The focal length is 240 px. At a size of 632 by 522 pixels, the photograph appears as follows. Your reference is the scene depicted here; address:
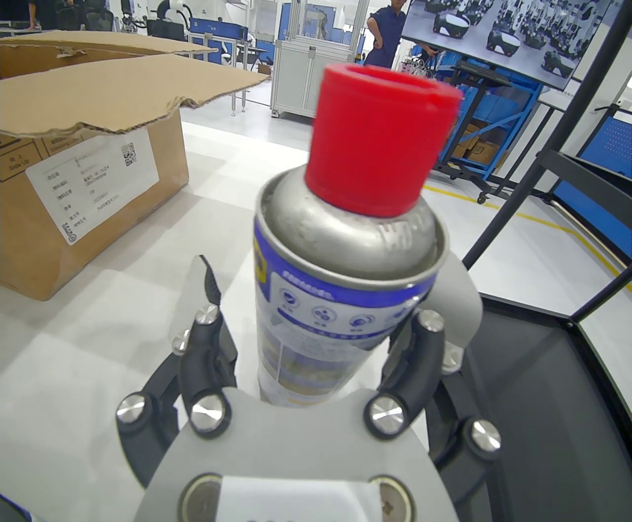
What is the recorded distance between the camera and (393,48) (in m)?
2.469

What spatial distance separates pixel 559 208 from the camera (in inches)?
95.78

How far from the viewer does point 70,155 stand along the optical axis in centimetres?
17.3

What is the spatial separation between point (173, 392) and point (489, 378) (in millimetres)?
550

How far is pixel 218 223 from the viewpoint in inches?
11.83

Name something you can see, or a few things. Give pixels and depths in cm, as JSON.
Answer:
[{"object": "labelled box wall", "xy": [94, 207], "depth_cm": 20.9}, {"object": "can", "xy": [345, 277], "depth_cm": 6.0}]

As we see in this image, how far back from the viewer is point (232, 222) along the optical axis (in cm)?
30.7

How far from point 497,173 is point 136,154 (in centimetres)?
357.0

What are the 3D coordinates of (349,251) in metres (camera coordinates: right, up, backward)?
(0.009, 0.000, -0.060)

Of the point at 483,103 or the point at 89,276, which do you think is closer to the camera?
the point at 89,276

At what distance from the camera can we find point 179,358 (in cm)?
7.8

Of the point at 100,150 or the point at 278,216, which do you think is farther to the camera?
the point at 100,150

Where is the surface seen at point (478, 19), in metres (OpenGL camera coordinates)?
(1.246, 1.732, -1.581)

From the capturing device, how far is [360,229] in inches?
2.42

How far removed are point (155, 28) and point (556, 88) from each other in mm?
4748

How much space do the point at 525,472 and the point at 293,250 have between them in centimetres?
52.2

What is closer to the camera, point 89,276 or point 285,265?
point 285,265

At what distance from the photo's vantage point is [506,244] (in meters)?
1.698
